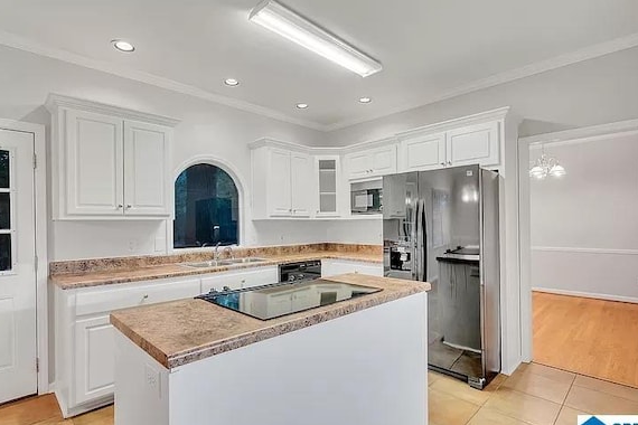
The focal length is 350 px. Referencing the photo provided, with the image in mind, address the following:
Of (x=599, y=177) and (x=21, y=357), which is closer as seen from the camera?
(x=21, y=357)

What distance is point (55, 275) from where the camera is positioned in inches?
113

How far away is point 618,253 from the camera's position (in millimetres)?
5434

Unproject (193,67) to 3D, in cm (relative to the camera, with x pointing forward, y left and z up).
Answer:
(330, 116, 133)

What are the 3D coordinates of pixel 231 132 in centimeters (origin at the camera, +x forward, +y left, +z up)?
(419, 103, 94)

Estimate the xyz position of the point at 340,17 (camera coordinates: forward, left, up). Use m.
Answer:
(2.49, -0.16, 1.37)

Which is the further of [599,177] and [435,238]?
[599,177]

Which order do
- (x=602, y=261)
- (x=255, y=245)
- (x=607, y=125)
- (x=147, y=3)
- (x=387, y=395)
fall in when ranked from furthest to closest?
(x=602, y=261)
(x=255, y=245)
(x=607, y=125)
(x=147, y=3)
(x=387, y=395)

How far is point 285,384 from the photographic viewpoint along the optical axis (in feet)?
4.65

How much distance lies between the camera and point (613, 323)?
427 cm

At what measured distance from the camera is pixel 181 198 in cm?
385

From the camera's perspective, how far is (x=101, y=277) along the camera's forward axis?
268cm

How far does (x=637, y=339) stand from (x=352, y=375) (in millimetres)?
3912

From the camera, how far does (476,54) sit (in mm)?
3040

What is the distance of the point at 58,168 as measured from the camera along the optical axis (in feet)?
9.05

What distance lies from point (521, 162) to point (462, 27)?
142 centimetres

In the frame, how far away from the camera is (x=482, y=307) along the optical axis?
9.46 ft

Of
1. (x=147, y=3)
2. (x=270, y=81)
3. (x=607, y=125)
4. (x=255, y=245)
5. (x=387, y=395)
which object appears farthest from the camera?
(x=255, y=245)

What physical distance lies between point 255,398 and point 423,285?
4.19 feet

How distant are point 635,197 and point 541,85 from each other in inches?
141

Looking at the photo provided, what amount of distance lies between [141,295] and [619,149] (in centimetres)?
679

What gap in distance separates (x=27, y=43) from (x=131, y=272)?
1.96 m
